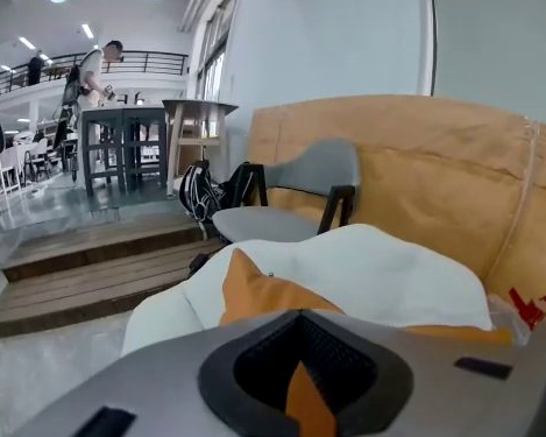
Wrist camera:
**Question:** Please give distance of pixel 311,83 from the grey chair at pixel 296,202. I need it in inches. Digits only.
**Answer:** 28.8

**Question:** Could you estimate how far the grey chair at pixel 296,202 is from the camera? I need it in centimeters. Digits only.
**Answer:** 102.8

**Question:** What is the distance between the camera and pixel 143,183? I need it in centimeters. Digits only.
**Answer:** 169.8

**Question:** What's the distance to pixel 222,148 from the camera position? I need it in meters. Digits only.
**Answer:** 1.449

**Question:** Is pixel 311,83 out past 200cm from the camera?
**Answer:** No

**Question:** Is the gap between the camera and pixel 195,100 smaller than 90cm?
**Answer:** No

